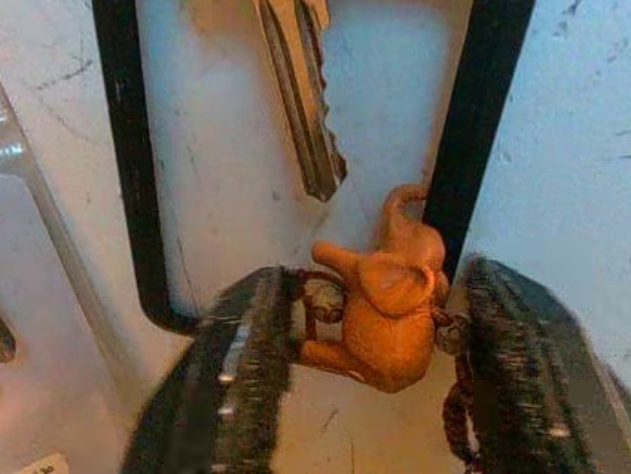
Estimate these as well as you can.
[request] depth of the point at (x=109, y=96)
(in inches) Number only.
[reply] 4.2
[request] In this picture, how far from the camera is the point at (x=243, y=388), in inches? Number only.
[reply] 3.1
[request] Quick one: depth of the point at (x=39, y=145), in inches? Number only.
[reply] 4.6
[request] Out of the point at (x=46, y=385) and the point at (x=526, y=207), which one is the farther away?
[reply] point at (x=46, y=385)
